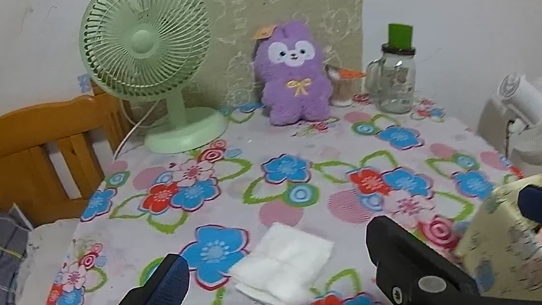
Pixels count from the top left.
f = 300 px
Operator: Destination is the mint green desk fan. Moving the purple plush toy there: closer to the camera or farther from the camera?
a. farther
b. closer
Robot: b
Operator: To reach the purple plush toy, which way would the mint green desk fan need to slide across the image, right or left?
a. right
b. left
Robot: a
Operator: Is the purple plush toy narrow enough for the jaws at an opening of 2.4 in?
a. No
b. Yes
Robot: a
